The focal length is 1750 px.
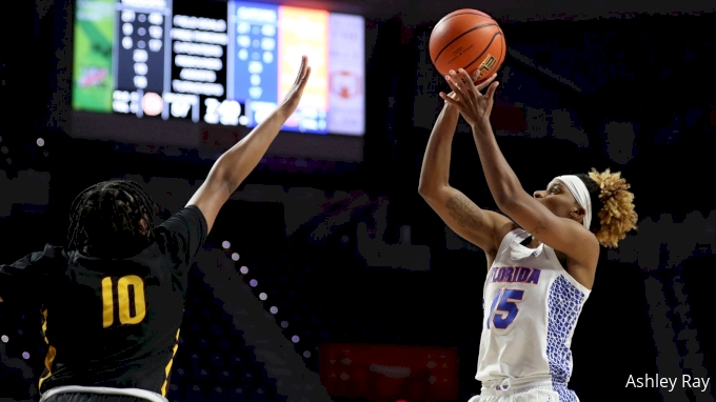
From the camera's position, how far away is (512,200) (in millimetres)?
6348

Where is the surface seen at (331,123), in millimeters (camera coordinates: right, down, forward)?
(-231, -666, 15062)

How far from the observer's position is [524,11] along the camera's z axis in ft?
54.7

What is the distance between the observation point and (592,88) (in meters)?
17.0

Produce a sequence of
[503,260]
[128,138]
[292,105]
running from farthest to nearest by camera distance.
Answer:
[128,138], [503,260], [292,105]

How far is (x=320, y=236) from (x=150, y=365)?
39.5ft

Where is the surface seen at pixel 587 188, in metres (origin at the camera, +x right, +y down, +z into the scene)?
(0.93, -0.05, 7.13)

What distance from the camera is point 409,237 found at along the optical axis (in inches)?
643

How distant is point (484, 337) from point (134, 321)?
108 inches

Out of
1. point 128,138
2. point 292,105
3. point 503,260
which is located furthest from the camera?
point 128,138

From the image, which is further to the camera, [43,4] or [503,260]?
[43,4]

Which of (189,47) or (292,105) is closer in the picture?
(292,105)

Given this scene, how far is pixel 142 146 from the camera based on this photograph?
14.8 m

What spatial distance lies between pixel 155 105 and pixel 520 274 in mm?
7948

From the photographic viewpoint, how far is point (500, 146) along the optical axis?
16.7m

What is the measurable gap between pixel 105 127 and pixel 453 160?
13.0ft

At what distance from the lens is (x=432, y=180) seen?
23.9 ft

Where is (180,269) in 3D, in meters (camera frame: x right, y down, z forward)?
(-0.46, 0.18, 4.52)

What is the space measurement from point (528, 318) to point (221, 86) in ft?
27.4

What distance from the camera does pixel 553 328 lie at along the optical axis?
661cm

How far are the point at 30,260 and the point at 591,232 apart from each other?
3.34 m

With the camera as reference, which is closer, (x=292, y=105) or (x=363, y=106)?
(x=292, y=105)

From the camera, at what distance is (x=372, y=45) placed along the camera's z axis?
641 inches
